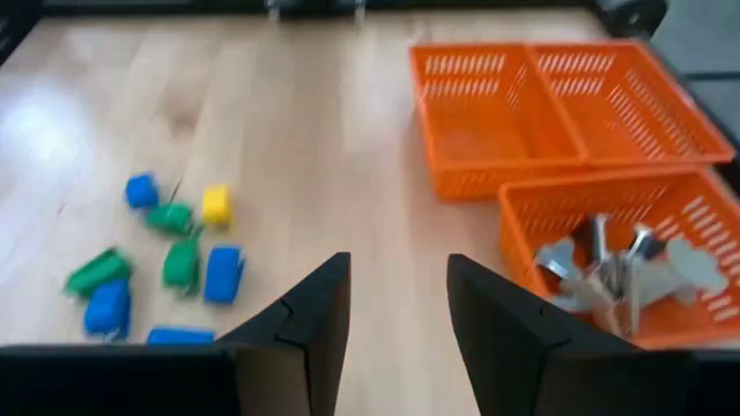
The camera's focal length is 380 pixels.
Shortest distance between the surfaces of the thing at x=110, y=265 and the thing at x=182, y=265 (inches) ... 1.2
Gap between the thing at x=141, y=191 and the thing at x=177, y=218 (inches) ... 0.4
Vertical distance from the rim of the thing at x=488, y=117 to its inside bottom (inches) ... 2.2
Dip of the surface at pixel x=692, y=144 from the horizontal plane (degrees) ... 79
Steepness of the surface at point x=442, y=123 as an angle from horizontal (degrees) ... 1
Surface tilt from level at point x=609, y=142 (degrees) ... 2
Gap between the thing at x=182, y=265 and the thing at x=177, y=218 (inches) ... 0.4
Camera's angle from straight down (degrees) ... 35
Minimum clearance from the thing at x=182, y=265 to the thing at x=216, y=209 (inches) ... 0.6
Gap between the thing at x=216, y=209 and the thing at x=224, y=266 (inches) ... 1.0
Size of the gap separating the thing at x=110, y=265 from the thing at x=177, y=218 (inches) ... 1.1
